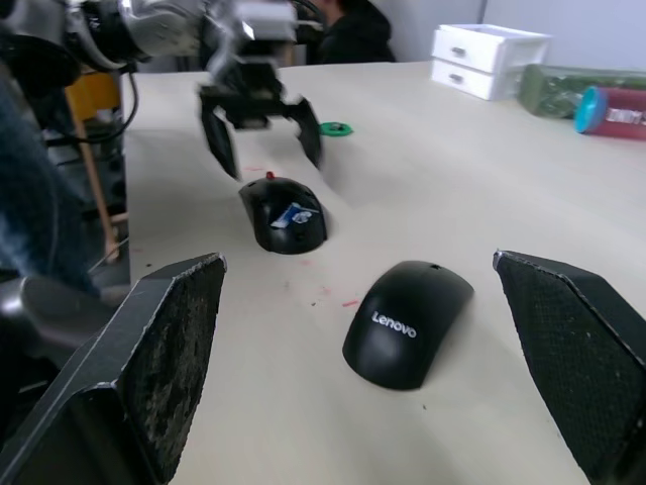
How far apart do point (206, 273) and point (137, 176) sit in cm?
37.0

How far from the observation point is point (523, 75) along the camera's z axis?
2.305 ft

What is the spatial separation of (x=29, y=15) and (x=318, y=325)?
14.39 inches

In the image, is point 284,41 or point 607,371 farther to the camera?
point 284,41

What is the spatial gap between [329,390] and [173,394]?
0.160m

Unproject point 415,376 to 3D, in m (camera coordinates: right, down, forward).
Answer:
(0.051, 0.075, 0.215)

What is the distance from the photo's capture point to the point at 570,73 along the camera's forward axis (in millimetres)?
617

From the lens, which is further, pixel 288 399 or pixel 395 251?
pixel 395 251

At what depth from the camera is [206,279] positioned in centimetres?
8.8

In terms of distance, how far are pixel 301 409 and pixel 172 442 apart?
14.7cm

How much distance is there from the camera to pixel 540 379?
0.270ft

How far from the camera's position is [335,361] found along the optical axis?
0.232m

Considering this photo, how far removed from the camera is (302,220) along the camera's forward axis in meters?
0.318

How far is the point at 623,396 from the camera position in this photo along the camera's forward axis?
60mm

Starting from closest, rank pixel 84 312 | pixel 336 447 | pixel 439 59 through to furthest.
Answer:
pixel 336 447
pixel 84 312
pixel 439 59

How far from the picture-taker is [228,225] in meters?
0.345

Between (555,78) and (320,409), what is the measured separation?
0.635 meters

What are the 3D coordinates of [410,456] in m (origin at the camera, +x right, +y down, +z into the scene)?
(0.042, 0.103, 0.186)

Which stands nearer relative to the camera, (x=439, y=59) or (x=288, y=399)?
(x=288, y=399)

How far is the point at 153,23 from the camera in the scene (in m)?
0.354

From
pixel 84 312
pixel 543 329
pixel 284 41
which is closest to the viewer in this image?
pixel 543 329

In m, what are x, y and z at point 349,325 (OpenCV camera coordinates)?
(0.017, 0.053, 0.241)

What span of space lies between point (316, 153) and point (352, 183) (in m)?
0.068
